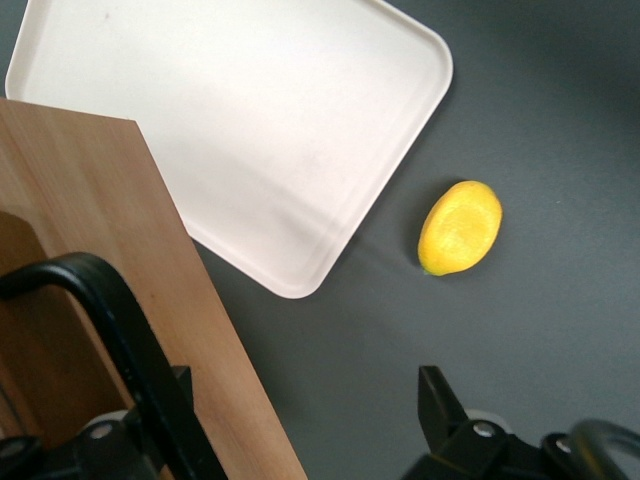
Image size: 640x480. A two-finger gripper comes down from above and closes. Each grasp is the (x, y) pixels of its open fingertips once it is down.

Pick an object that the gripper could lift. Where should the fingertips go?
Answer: [[416, 204], [492, 250]]

